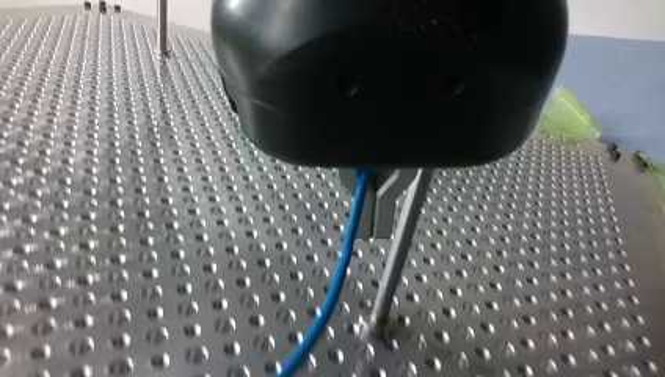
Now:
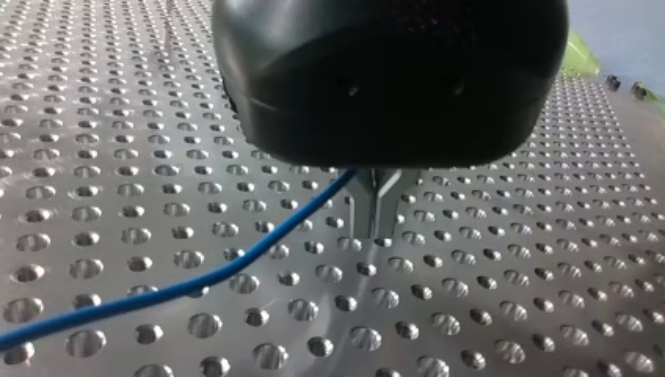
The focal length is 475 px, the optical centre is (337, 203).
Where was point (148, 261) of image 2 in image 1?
out of view
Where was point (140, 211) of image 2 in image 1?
out of view
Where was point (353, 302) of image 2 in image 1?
out of view
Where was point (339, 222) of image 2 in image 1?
out of view
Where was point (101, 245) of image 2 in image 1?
out of view
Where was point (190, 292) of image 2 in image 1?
out of view
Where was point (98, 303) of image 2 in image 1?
out of view
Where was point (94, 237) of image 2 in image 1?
out of view
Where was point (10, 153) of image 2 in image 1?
out of view
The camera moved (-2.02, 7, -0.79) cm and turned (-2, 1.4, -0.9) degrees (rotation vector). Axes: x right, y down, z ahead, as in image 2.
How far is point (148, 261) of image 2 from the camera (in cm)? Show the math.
Same point in image 1: out of view, so can't triangulate
Estimated depth: about 14.4 cm
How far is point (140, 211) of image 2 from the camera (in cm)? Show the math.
Same point in image 1: out of view, so can't triangulate
Estimated depth: about 16.6 cm
